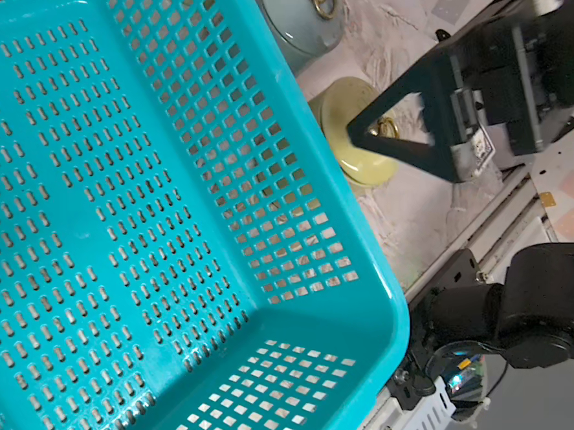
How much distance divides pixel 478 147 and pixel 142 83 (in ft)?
0.744

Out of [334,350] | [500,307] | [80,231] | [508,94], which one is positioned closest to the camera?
[508,94]

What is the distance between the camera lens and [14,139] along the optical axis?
0.848ft

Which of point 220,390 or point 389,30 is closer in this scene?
point 220,390

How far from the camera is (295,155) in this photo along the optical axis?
11.51 inches

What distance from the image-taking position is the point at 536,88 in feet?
0.841

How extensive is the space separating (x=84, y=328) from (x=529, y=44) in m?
0.283

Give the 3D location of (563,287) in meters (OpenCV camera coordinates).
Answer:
(0.209, 0.057, 0.398)

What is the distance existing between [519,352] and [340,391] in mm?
211

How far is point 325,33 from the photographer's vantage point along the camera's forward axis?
0.344 meters

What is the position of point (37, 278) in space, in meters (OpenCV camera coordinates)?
(-0.158, 0.037, 0.248)

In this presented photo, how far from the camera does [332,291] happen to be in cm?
31.9

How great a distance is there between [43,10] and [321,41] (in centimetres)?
20.1

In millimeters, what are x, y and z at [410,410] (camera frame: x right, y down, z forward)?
(115, 179, 445)

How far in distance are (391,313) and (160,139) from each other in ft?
0.663

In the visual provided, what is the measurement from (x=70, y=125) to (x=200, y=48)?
102 mm

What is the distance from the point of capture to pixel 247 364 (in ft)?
1.010

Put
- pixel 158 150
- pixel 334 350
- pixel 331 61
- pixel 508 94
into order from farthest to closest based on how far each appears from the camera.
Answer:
pixel 331 61
pixel 158 150
pixel 334 350
pixel 508 94

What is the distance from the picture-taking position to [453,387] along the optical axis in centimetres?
50.0

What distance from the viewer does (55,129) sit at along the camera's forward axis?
0.279 m

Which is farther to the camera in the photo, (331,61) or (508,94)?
(331,61)

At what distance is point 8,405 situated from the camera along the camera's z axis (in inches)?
8.64
